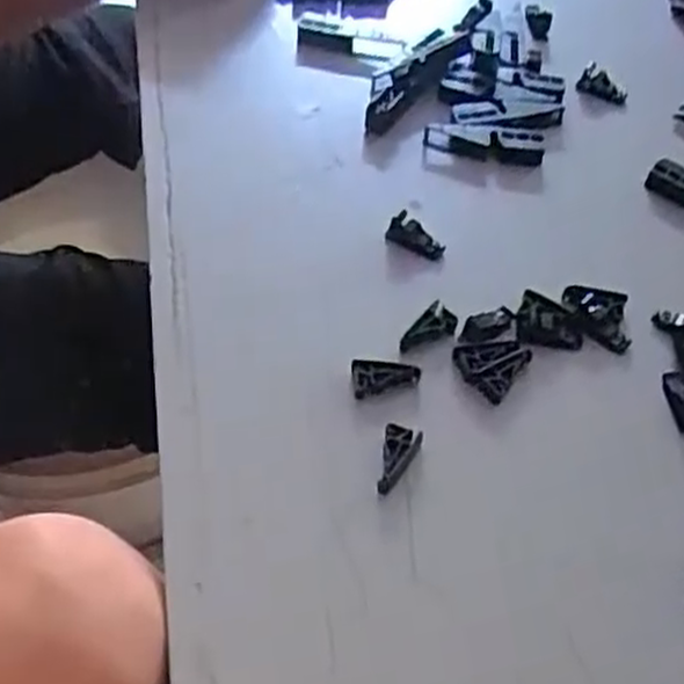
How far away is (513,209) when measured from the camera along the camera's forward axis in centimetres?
46.4

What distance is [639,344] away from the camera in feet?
1.354

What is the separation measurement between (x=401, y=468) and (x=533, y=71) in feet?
0.934

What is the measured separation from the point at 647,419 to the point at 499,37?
10.27 inches

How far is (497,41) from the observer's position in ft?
1.742

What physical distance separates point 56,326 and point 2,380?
0.163 ft

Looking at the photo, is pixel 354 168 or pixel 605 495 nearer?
pixel 605 495

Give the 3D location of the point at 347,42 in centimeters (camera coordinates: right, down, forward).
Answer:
(0.3, -17.9, 53.8)

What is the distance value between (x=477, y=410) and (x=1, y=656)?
0.678 ft

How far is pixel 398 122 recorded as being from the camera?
502 millimetres

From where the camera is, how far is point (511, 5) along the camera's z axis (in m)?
0.564

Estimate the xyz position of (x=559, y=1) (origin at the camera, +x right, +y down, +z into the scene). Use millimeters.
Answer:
(143, -224, 588)

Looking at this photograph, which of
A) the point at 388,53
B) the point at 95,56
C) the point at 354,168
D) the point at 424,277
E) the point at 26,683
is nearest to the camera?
the point at 26,683

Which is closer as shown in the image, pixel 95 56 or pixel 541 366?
pixel 541 366

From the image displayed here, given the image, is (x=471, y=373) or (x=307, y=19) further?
(x=307, y=19)

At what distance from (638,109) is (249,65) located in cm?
23.3

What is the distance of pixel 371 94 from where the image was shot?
518 mm

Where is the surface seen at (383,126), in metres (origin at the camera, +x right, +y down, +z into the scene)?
(0.023, -0.120, 0.502)

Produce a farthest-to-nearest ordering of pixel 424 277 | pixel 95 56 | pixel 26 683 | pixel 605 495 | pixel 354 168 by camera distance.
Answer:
pixel 95 56
pixel 354 168
pixel 424 277
pixel 605 495
pixel 26 683

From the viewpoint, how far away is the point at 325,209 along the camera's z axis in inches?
18.16

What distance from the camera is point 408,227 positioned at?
1.447 ft

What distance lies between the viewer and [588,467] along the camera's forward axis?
0.374m

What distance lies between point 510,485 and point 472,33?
0.295 meters
